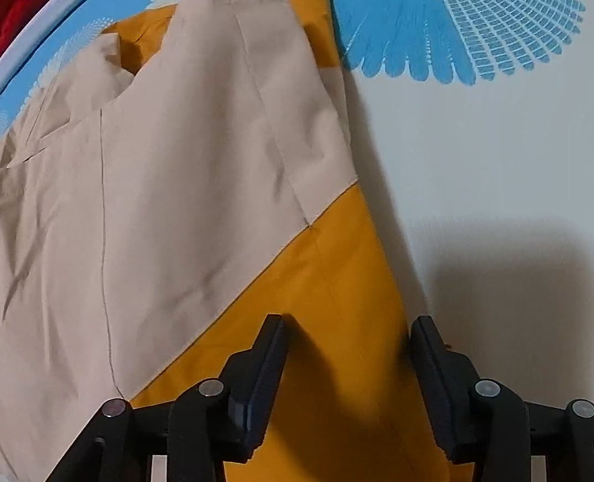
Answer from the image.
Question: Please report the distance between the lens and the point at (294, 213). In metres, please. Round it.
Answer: Maybe 0.13 metres.

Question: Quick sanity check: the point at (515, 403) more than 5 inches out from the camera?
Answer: no

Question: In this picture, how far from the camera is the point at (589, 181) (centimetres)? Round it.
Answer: It's 13 centimetres away.

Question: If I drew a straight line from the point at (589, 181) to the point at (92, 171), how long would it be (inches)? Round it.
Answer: Straight line: 10 inches.

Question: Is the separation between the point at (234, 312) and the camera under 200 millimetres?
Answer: yes

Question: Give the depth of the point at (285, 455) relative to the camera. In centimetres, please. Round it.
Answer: The depth is 11 centimetres.

